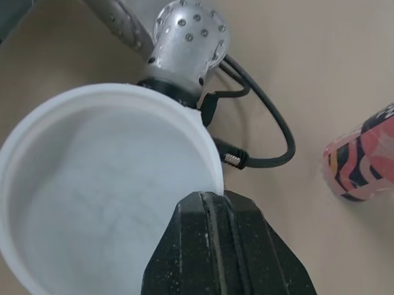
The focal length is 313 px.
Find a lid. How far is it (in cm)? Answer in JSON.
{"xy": [97, 202], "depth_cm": 11.1}
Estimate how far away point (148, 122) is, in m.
0.111
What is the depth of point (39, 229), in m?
0.099
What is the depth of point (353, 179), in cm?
27.4
